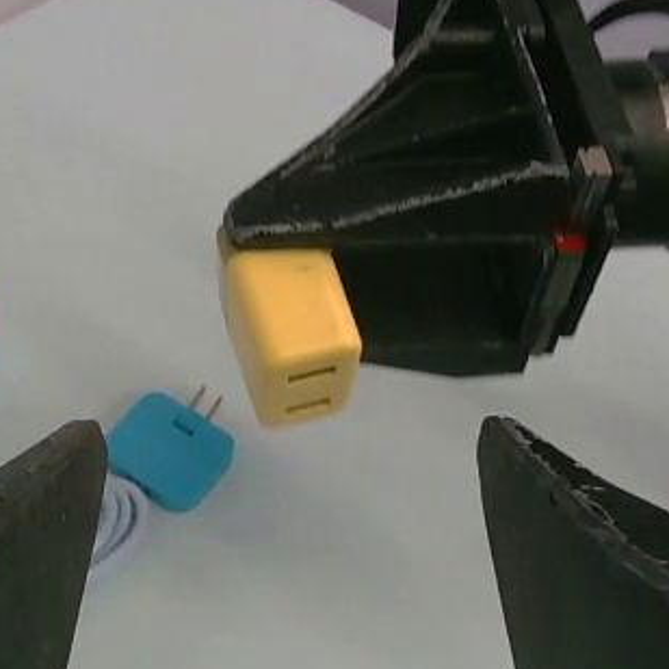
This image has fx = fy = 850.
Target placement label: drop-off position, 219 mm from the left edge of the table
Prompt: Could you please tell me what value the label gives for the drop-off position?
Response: The label gives 219 mm from the left edge of the table.

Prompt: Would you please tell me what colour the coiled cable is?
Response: The coiled cable is white.

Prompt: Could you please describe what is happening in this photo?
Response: A black robotic gripper holds a yellow block-shaped charger with two slots above a white surface. A blue plug with two metal prongs lies on the surface next to a coiled white cable. Two dark gripper fingers also show at the left and right edges.

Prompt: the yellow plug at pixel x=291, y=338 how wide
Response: That'd be about 1.2 inches.

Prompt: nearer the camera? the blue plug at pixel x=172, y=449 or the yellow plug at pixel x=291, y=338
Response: The yellow plug is closest.

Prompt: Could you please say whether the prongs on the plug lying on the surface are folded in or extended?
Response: Extended outward

